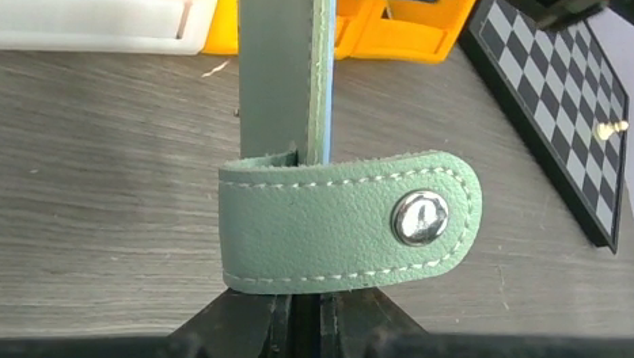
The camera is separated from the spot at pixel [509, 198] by 56.0 cm.
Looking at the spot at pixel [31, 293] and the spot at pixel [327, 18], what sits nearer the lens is the spot at pixel [327, 18].
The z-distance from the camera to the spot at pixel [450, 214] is 9.0 cm.
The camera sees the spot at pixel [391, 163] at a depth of 8.8 cm.
